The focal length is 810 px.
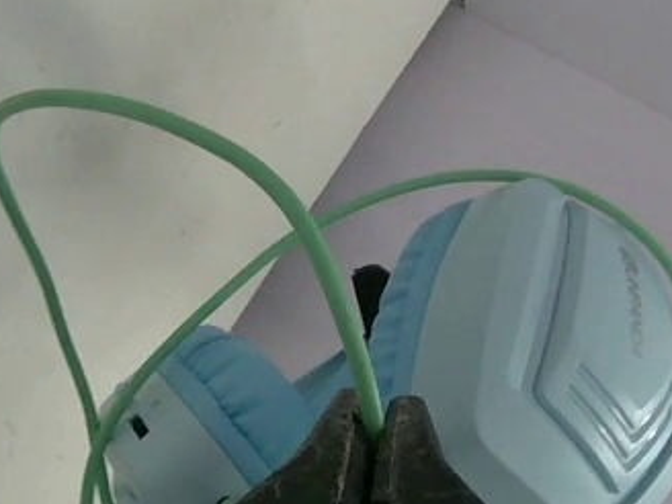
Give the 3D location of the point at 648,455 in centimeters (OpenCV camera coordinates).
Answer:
(7.5, 4.8, 18.3)

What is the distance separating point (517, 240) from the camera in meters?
0.204

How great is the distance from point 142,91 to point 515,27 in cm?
53.8

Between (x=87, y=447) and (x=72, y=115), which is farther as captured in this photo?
(x=87, y=447)

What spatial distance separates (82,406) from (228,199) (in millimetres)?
173

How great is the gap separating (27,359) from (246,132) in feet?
0.677

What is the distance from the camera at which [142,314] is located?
560 mm

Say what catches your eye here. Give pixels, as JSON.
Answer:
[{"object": "thin green cable", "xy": [183, 142]}]

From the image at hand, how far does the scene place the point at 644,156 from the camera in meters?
0.814

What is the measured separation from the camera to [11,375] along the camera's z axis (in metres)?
0.456

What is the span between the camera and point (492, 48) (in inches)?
34.12

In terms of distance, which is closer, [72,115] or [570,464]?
[570,464]

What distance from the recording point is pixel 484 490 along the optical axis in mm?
167

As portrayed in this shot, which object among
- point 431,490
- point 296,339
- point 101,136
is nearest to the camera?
point 431,490

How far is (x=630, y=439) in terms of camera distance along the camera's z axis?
180 millimetres

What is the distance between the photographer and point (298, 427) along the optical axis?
0.629 ft

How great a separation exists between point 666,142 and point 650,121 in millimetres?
28

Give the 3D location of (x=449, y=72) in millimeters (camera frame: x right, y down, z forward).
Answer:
(122, -189, 863)
